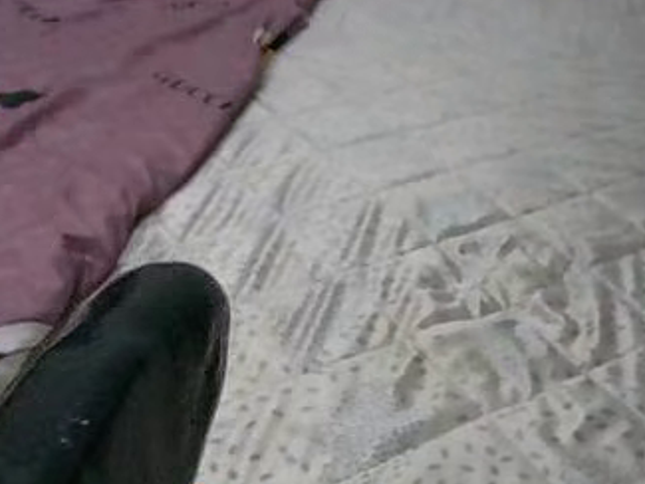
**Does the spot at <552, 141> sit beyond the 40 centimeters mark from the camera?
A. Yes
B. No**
A.

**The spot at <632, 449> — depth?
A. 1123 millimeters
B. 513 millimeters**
B.

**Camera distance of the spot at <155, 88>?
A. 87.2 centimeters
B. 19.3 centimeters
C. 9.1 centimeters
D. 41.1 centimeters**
A.

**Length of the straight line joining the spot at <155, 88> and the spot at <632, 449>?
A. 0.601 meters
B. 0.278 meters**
A.

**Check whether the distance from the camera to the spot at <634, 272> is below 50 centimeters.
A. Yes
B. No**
B.

